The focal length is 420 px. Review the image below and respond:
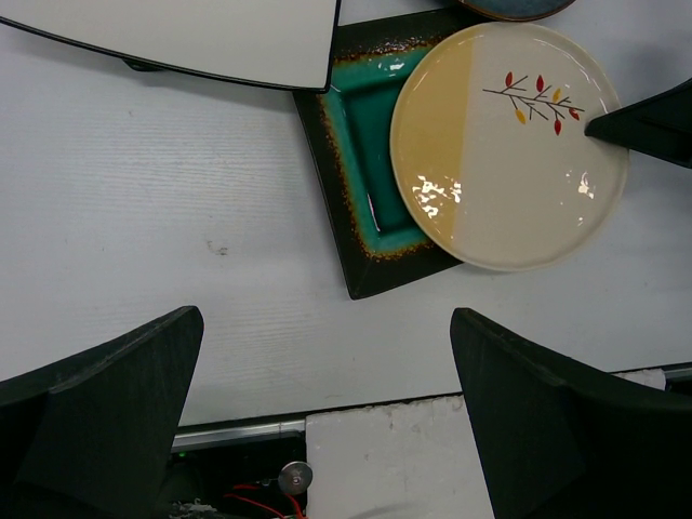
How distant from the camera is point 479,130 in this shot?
13.61 inches

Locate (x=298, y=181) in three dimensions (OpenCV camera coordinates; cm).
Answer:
(-3.4, -6.8, 34.0)

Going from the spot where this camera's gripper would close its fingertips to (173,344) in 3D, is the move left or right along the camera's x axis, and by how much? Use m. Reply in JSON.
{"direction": "left", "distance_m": 0.044}

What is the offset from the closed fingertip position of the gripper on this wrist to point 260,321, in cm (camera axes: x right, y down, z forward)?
(-6.0, 2.8, 19.2)

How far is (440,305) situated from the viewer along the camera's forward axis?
1.255ft

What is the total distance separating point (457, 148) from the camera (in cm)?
34.3

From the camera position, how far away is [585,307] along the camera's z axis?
42.5 centimetres

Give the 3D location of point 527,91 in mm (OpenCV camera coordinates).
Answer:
(157, -147, 353)

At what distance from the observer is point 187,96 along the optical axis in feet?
1.026

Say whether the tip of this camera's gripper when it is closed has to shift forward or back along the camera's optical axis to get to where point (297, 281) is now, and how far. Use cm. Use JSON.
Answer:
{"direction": "forward", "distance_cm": 19.7}

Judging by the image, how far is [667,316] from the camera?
17.90 inches

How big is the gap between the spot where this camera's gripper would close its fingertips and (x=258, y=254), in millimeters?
199

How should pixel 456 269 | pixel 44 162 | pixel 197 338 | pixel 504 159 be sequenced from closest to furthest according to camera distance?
pixel 197 338
pixel 44 162
pixel 504 159
pixel 456 269

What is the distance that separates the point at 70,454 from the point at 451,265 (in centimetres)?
31.4

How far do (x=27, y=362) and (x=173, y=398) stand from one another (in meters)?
0.253

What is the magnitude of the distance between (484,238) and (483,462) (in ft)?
0.857

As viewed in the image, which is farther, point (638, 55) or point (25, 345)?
point (638, 55)

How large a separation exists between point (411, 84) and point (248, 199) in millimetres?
156

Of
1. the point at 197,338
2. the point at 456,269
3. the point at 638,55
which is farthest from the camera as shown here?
the point at 638,55

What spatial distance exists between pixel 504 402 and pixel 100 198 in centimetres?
30.6

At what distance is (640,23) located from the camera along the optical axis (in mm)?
411

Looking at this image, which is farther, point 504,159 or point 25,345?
point 504,159

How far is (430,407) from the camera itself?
38.8 centimetres

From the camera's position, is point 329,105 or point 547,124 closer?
point 329,105

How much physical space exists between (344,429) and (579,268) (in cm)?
27.8

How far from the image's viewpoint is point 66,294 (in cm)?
30.4

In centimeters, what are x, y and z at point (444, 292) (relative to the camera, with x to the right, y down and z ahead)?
(9.4, 2.4, 38.2)
